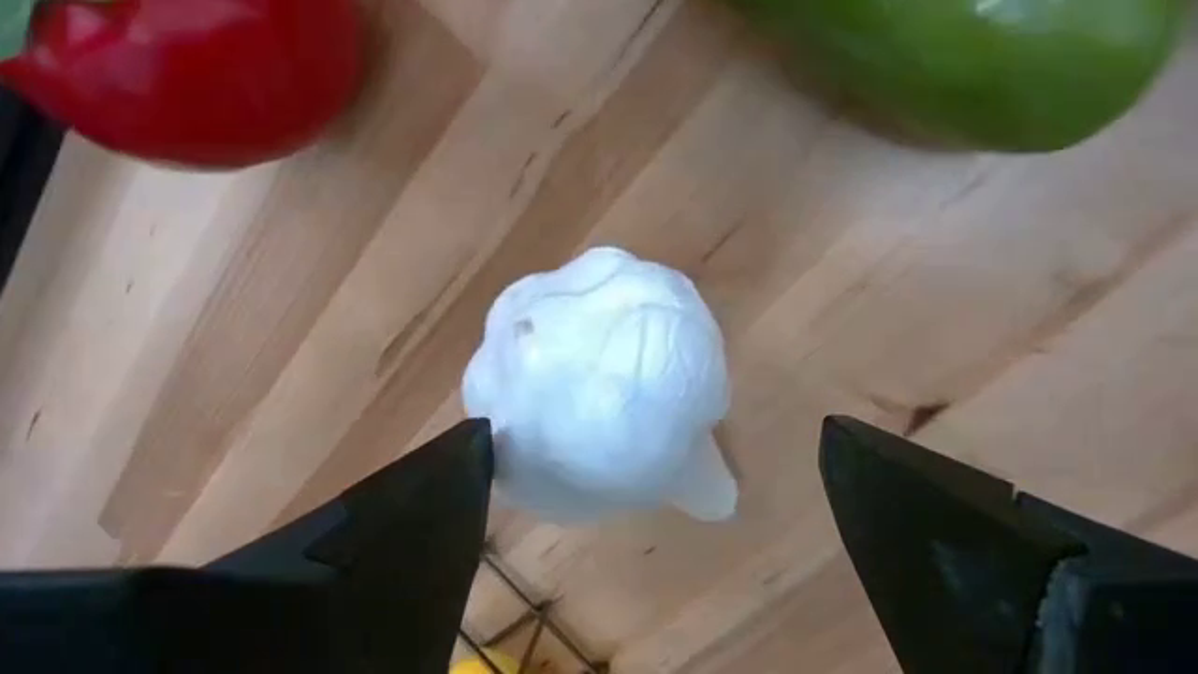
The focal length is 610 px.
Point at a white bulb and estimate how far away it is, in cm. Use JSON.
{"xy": [599, 382], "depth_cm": 10.7}
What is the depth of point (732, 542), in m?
0.165
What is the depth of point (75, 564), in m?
0.243
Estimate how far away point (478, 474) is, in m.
0.094
